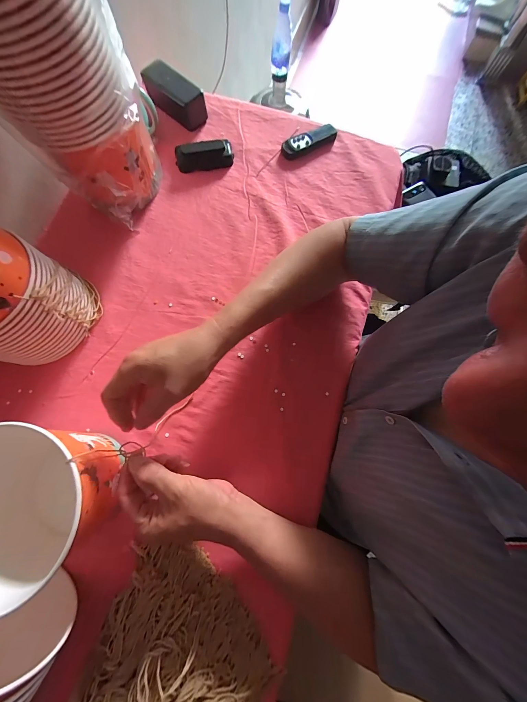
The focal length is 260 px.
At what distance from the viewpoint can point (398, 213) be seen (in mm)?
305

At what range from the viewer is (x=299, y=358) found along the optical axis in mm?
416

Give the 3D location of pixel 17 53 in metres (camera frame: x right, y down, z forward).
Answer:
(-0.249, -0.301, 0.259)

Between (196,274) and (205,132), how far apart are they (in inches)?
12.72

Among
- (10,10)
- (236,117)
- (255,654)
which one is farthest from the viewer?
(236,117)

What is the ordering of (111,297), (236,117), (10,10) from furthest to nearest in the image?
1. (236,117)
2. (111,297)
3. (10,10)

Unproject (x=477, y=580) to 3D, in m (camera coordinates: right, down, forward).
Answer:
(0.164, 0.176, 0.197)

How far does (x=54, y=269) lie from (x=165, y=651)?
1.619 feet

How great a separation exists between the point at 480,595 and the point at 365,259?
331 millimetres

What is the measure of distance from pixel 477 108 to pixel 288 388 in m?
2.624

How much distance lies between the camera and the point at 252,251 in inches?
18.12

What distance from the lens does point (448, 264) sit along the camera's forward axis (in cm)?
24.7

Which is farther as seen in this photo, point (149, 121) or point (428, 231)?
point (149, 121)

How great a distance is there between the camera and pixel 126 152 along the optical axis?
1.253 feet

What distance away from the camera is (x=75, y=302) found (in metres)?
0.387

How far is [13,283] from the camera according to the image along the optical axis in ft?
0.978

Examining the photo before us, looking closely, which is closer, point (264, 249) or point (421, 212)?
point (421, 212)

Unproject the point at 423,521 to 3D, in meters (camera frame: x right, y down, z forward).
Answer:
(0.148, 0.157, 0.237)

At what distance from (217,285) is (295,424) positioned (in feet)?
0.870

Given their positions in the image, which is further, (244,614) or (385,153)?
(385,153)

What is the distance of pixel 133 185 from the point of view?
0.430 m

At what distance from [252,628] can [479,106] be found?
2.920m

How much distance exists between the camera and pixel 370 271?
33.0cm
